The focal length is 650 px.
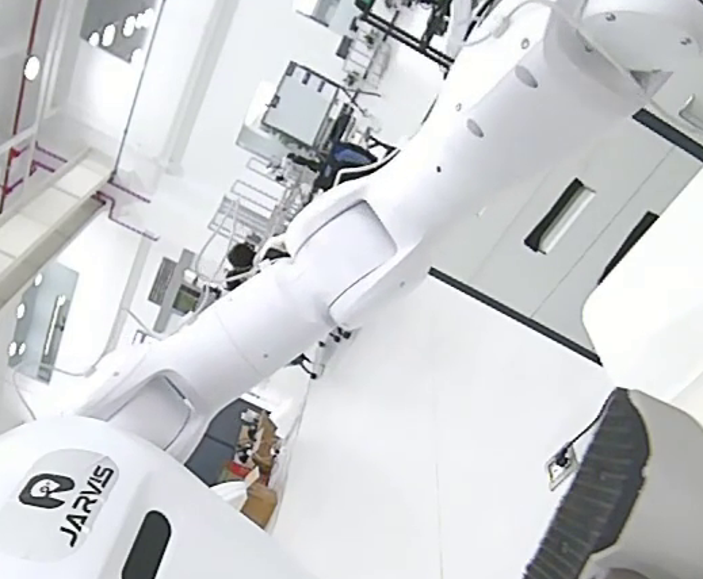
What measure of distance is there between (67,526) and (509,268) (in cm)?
88.2

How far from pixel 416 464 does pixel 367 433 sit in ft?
2.128

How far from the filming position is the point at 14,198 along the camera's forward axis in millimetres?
6033

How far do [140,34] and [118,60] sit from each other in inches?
11.86

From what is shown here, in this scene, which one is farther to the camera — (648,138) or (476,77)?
(648,138)

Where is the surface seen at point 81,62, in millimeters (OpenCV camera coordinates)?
(-2496, -2041, 6123)

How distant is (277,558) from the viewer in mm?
477

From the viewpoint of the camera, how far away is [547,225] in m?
1.084

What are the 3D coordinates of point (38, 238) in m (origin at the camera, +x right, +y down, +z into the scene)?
(-2.771, -0.445, 5.601)

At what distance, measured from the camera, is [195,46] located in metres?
5.746

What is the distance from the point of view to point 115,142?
6280mm

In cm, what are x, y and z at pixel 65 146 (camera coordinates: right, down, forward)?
(-282.6, -137.5, 640.8)

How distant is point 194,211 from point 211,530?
6.051 meters

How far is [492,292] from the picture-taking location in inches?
45.19

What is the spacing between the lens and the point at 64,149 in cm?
642.5

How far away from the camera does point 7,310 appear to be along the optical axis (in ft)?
18.579

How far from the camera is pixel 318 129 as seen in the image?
177.67 inches

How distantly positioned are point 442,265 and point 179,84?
532.7 centimetres

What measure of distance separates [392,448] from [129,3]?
4.441 metres
